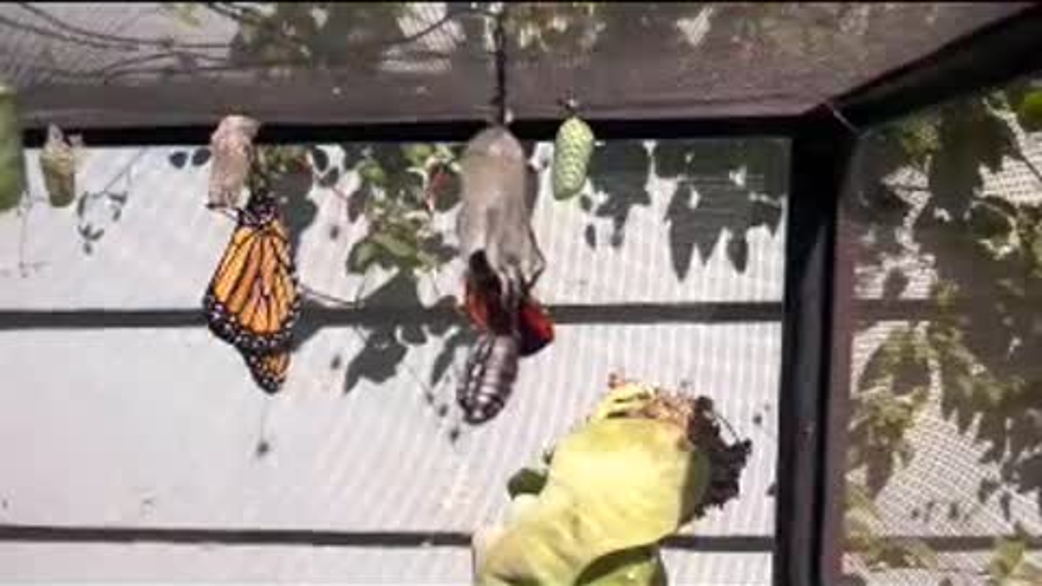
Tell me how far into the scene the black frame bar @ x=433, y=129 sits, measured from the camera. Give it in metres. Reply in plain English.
Estimated at 0.856 m.
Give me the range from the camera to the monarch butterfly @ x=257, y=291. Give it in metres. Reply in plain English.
Looks like 0.863 m.
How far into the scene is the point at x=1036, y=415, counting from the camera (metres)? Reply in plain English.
Roughly 0.873 m from the viewpoint.
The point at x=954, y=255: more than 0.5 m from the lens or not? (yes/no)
Yes.
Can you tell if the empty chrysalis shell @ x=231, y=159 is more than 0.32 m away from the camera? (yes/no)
Yes.
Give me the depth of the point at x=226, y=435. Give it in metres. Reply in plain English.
Roughly 0.982 m.
